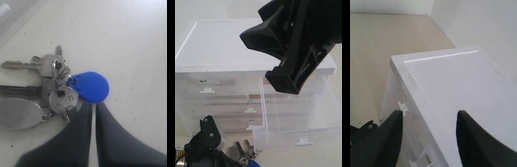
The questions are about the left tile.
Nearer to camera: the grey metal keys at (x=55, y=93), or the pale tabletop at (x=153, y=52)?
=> grey metal keys
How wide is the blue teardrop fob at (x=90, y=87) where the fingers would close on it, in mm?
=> 34
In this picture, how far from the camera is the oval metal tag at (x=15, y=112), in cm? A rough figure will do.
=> 14
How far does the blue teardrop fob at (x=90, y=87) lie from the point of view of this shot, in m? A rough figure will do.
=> 0.16
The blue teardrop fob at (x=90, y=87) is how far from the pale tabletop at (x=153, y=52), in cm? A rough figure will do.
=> 9
